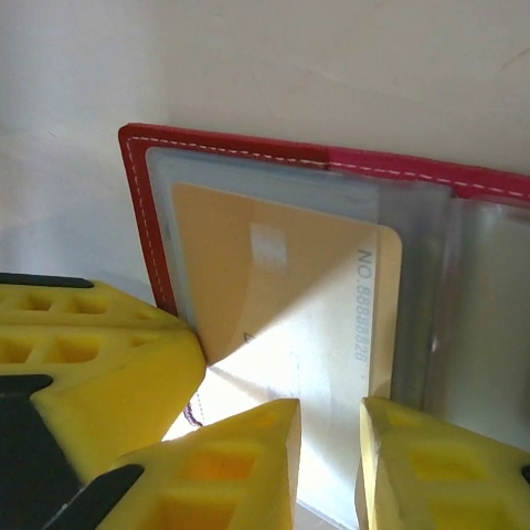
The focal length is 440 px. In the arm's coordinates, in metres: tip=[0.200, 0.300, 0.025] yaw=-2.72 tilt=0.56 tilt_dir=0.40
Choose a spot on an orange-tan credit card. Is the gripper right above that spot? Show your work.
Orange-tan credit card: at (286, 299)
Where the gripper would land: (343, 408)
Error right in the picture ≈ -0.015 m
Error up in the picture ≈ 0.023 m
Picture right, in the arm's axes = (cos(yaw), sin(yaw)) = (cos(-2.72), sin(-2.72)) = (-0.912, -0.409)
Picture up, in the arm's axes = (-sin(yaw), cos(yaw)) = (0.409, -0.912)
Move = error right * picture right + error up * picture up = -0.015 * (-0.912, -0.409) + 0.023 * (0.409, -0.912) = (0.023, -0.015) m
Target = tip + move = (0.200, 0.300) + (0.023, -0.015) = (0.223, 0.285) m
Length of the move = sqrt(0.023^2 + (-0.015)^2) = 0.027 m
Lined up (within 0.02 m)? 0.027 >= 0.02, so no
